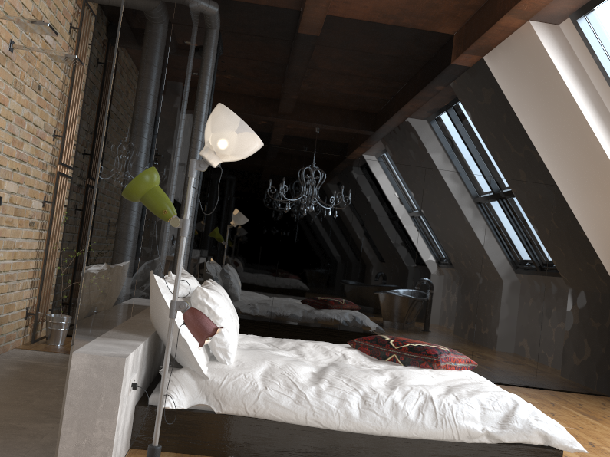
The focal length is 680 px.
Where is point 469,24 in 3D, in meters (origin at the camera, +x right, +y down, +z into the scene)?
(1.52, -1.88, 6.24)

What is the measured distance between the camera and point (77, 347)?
277 centimetres

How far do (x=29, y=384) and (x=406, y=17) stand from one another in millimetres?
4546

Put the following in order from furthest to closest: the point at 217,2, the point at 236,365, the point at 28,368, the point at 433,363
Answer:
the point at 217,2
the point at 28,368
the point at 433,363
the point at 236,365

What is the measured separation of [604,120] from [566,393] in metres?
2.64

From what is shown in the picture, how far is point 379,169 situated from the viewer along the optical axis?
660cm

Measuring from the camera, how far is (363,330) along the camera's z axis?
6534 millimetres

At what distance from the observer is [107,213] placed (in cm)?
298

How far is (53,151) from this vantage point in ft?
18.5

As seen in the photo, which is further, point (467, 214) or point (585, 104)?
point (467, 214)

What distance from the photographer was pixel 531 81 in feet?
20.1

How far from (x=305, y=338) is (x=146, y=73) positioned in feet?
11.8

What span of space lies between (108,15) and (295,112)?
1.99 meters

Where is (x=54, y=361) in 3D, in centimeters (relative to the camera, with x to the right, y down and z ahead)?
(-184, 98, 503)

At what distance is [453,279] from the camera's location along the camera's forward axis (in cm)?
663

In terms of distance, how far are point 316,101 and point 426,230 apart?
1645 millimetres

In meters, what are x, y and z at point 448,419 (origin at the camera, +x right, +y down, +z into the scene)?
(0.69, 0.92, 3.30)

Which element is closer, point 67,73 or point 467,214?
point 67,73

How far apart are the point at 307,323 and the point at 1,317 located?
272 centimetres

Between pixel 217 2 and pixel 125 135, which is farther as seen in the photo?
pixel 217 2

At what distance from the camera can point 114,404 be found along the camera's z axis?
2693 millimetres

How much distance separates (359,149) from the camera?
6587mm

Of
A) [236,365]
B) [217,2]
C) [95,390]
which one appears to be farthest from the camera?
[217,2]
